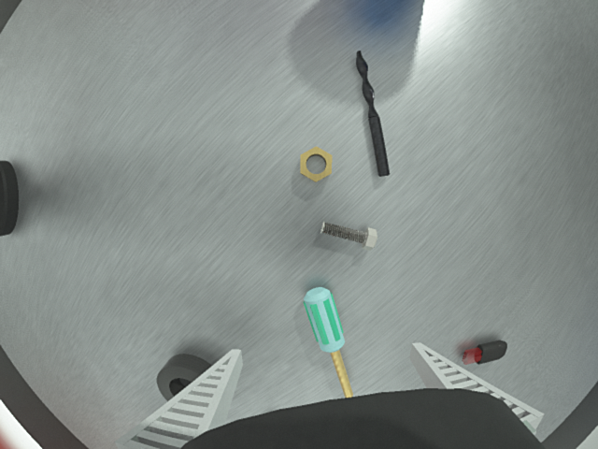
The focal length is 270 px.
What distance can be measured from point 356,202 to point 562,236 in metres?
0.21

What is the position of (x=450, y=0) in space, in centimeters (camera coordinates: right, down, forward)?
(12.9, -19.0, 14.9)

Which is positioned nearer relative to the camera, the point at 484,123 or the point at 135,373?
the point at 484,123

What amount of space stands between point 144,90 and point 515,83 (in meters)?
0.30

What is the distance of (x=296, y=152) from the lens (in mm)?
172

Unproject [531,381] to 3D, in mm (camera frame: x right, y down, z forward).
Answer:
(266, 179, 192)

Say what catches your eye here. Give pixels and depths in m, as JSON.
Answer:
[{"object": "screwdriver", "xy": [328, 330], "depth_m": 0.168}, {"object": "nut", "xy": [323, 155], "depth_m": 0.162}, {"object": "bolt", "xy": [353, 235], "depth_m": 0.169}, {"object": "plug", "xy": [485, 353], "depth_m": 0.175}]

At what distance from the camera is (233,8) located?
15.9 cm

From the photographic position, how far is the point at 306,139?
0.17 m

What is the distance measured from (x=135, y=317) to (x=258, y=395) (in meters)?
0.12

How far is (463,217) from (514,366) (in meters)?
0.18

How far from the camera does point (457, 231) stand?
0.574 feet

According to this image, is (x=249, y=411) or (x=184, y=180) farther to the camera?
(x=249, y=411)

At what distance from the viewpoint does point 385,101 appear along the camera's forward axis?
16.5 centimetres

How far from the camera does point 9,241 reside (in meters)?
0.19

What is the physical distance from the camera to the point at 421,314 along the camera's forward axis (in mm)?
184

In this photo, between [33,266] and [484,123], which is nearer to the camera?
[484,123]

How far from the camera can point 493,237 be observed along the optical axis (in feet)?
0.57
